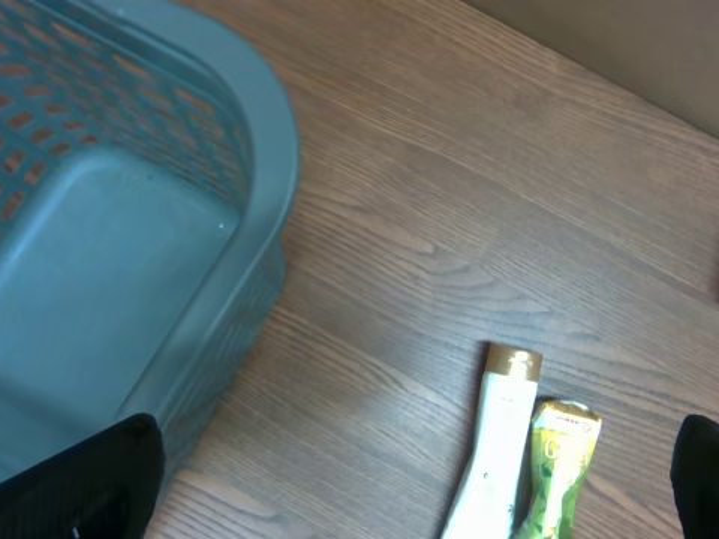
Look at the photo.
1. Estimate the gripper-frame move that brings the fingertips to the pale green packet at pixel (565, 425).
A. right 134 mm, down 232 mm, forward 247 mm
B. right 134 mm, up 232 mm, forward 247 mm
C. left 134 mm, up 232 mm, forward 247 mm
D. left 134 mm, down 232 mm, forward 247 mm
A
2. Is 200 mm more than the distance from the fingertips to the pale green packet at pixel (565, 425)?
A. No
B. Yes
A
